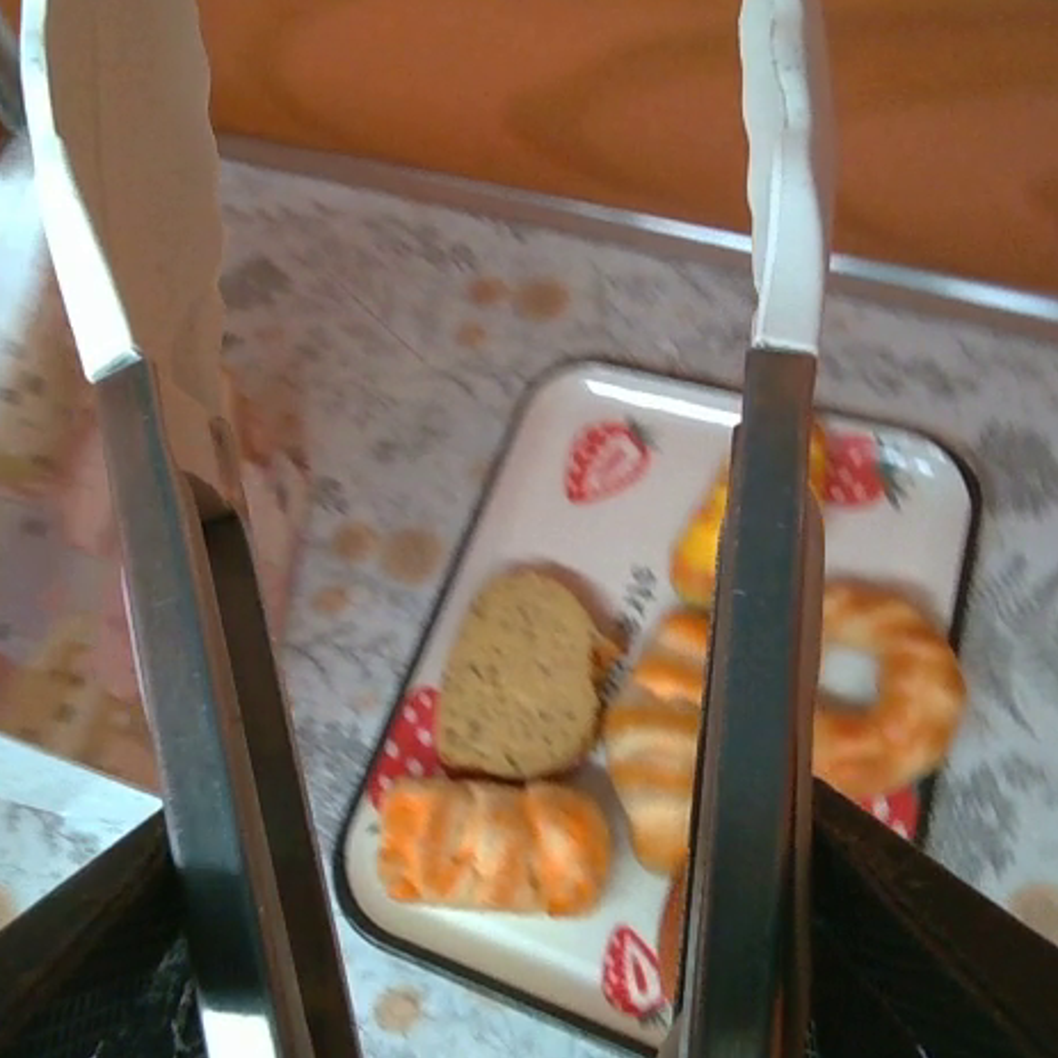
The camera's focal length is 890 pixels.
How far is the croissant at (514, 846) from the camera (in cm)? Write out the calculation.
True size ≈ 10.7 cm
Edge pixels: (381, 838), (609, 852)
Apparent size = √((609 - 381)² + (852 - 838)²) = 228 px
Depth = focal length × true size / apparent size = 890 × 10.7 / 228 = 41.8 cm
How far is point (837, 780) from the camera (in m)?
0.416
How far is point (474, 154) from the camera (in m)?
0.665
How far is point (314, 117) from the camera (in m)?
0.701
